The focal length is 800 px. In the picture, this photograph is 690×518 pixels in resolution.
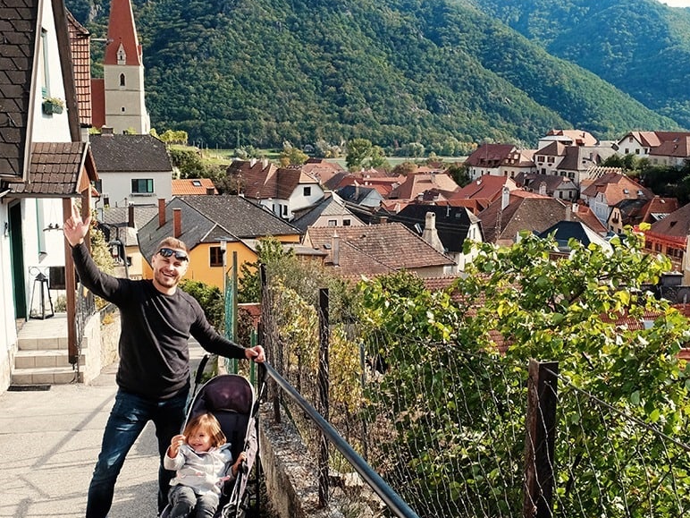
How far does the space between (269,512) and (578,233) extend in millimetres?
51908

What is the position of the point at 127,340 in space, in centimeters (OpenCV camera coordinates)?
(-124, 46, 460)

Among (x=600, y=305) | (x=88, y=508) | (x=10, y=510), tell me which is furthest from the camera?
(x=600, y=305)

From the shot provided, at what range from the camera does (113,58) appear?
3021 inches

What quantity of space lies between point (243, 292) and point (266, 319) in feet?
62.9

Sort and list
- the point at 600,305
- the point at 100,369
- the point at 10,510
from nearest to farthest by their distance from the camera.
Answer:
1. the point at 10,510
2. the point at 600,305
3. the point at 100,369

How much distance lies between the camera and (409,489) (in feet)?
15.3

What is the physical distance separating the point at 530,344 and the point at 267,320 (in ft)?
7.11

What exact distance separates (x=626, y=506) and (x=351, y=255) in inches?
1370

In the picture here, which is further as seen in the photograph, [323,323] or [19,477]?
[19,477]

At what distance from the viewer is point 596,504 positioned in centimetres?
501

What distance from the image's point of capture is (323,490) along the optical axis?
4.33 m

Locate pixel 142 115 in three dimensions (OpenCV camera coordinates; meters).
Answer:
(-19.69, -13.91, 78.97)

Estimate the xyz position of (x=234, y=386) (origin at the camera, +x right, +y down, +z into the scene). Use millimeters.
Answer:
(-626, 727, 4568)

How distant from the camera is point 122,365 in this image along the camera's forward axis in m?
4.66

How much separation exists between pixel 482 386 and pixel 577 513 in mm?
1422

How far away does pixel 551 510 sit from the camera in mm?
2480

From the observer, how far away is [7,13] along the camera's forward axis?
1133 centimetres

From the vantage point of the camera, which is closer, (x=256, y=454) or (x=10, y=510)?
(x=256, y=454)

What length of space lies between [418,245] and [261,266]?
118ft

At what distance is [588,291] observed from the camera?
7549 mm

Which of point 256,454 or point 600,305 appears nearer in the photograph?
point 256,454

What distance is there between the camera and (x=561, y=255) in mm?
9152
